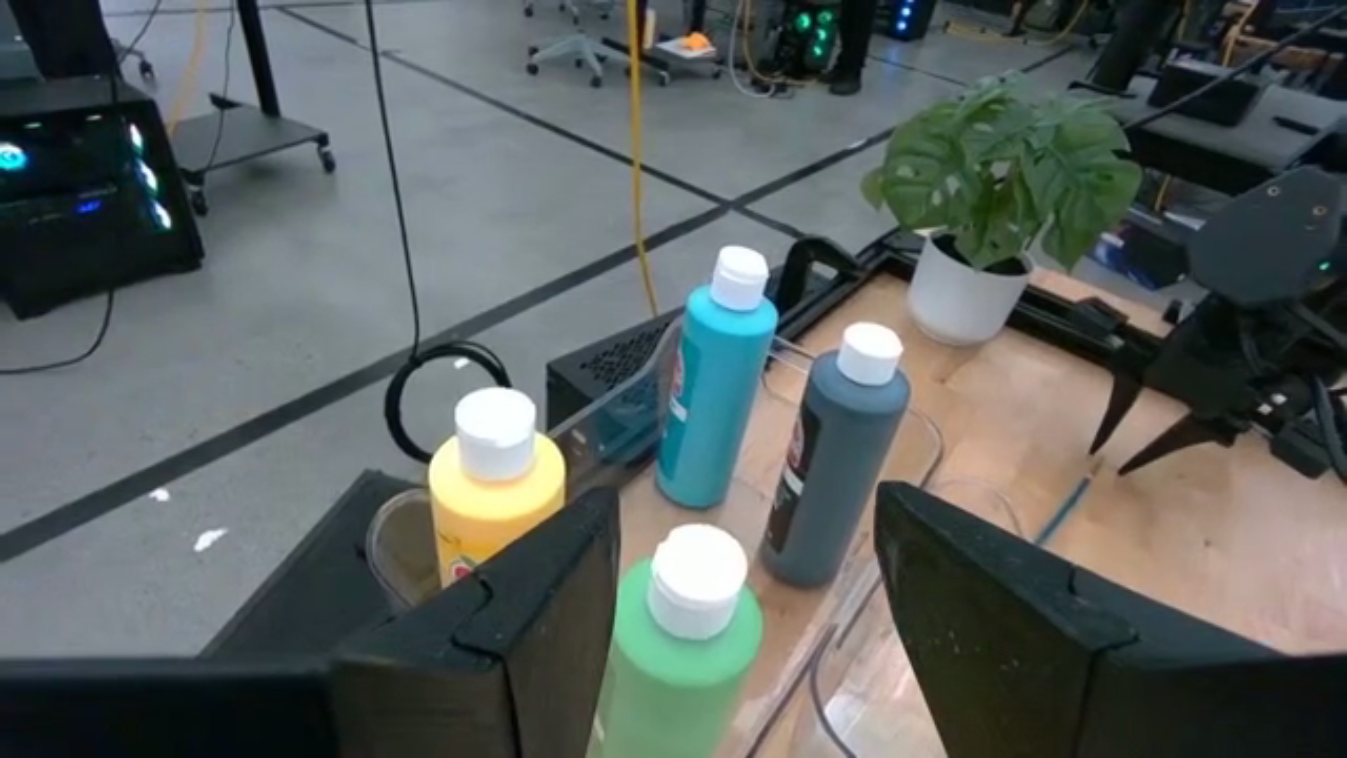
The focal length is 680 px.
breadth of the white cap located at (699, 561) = 2.7 centimetres
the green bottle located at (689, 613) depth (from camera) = 19.7 centimetres
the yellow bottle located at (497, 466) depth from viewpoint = 23.7 centimetres
